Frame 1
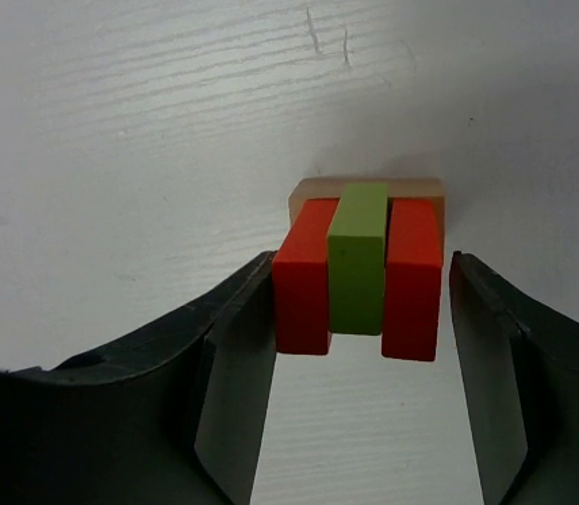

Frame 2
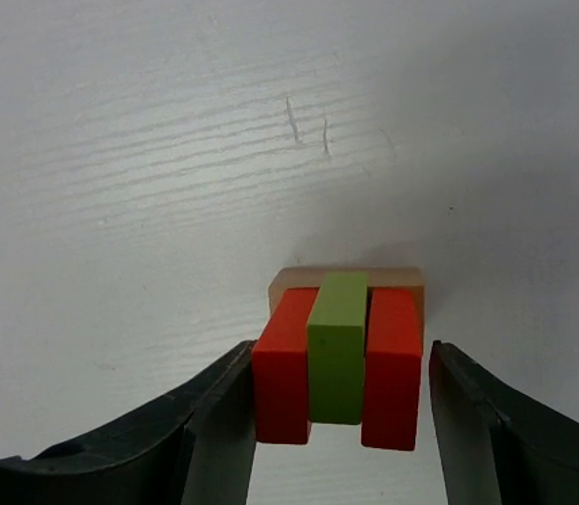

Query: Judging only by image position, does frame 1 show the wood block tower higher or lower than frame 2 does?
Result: higher
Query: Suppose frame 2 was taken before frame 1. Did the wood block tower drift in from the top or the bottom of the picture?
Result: the bottom
